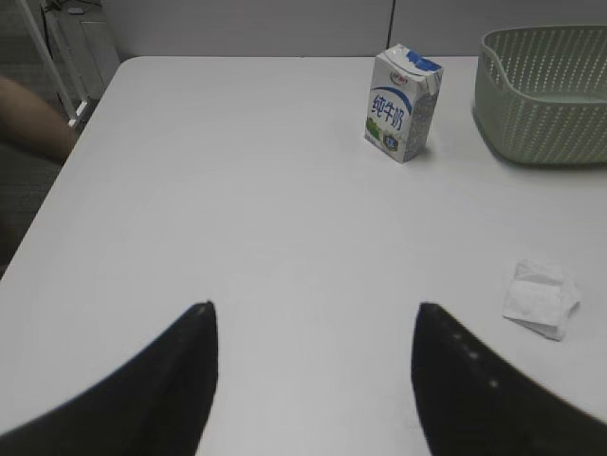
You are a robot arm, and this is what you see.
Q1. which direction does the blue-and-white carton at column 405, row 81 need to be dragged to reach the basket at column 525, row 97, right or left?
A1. Right.

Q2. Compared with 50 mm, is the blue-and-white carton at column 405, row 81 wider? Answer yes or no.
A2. Yes.

